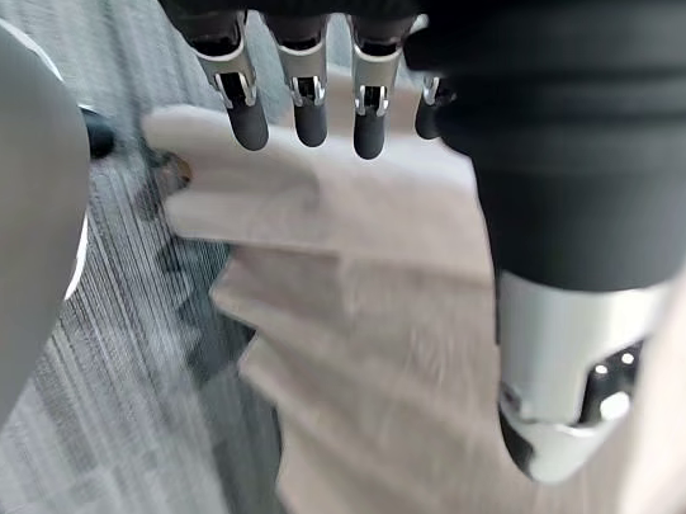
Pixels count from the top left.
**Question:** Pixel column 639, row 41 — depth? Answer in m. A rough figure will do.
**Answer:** 0.05 m, roughly.

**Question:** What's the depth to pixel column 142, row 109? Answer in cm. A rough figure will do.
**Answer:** The camera is 57 cm from pixel column 142, row 109.

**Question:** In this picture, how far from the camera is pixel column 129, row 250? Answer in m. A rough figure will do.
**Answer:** Around 0.61 m.

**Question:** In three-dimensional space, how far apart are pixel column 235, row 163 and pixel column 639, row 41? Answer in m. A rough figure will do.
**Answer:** Around 0.49 m, point to point.

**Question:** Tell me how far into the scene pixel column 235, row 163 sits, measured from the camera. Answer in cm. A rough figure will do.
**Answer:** Roughly 49 cm from the viewpoint.

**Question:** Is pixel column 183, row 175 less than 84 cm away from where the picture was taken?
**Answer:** yes

